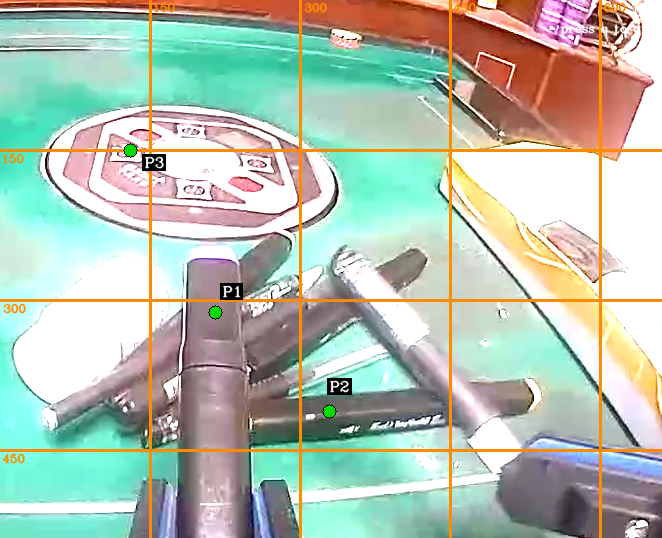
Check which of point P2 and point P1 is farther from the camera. Point P2
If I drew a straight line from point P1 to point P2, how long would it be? 0.108 m
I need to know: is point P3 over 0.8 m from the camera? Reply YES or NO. NO
